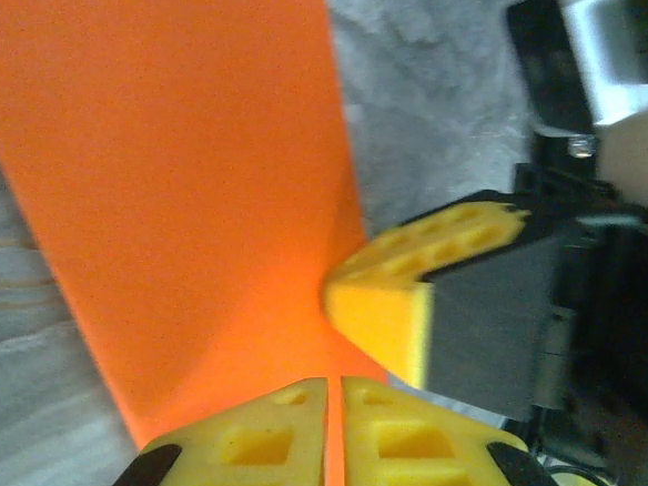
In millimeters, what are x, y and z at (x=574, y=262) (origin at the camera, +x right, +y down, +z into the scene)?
(71, 6, 123)

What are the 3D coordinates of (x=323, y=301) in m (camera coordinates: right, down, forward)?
(0.000, 0.019, 0.146)

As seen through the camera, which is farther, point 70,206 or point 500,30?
point 500,30

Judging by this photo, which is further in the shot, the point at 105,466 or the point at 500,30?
the point at 500,30

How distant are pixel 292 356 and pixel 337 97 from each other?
0.277ft

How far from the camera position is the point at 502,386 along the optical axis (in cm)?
12.6

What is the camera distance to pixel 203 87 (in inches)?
4.03

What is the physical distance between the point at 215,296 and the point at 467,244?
7.3cm

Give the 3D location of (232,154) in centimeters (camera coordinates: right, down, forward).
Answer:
(-2.3, -2.3, 11.1)

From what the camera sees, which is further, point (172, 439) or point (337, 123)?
point (337, 123)

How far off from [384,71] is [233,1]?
68 mm

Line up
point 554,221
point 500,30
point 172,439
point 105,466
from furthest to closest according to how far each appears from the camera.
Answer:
1. point 500,30
2. point 554,221
3. point 105,466
4. point 172,439

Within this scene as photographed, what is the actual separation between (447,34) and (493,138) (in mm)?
75

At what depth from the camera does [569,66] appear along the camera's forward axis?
0.395 feet

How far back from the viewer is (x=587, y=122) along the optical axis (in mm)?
124

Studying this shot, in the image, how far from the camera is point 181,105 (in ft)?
0.324

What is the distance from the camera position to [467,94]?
0.212 m

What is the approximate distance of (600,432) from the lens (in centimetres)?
12.2

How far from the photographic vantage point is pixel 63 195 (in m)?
0.083

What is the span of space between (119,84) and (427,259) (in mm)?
92

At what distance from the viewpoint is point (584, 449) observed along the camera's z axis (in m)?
0.338

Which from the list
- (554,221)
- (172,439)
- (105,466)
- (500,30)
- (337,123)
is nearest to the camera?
(172,439)

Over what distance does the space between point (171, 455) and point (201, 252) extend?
5.5cm
